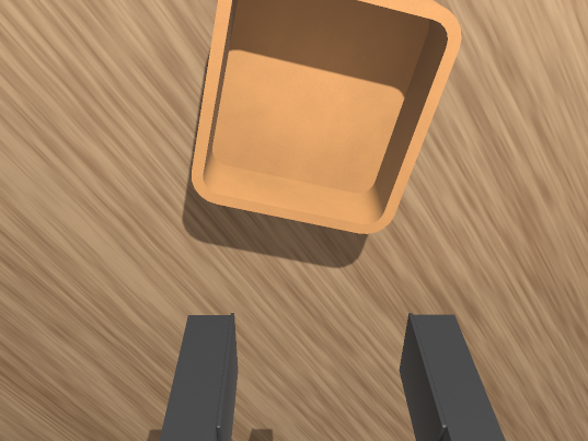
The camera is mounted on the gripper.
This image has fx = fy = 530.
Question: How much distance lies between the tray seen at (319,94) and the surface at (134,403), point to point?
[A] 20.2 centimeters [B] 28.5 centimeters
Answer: B

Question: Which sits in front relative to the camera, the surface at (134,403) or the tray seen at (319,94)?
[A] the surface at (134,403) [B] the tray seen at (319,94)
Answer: B

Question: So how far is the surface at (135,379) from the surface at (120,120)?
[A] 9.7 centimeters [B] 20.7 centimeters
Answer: B

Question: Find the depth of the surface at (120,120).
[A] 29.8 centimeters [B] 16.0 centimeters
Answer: A

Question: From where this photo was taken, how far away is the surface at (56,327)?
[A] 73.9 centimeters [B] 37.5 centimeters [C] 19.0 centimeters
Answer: B

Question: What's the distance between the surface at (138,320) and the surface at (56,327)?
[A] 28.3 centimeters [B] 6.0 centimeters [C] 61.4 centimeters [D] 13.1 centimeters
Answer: B

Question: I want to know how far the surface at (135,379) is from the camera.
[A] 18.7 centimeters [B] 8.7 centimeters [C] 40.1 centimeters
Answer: C

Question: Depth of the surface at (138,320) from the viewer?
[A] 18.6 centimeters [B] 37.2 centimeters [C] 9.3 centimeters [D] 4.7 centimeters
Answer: B

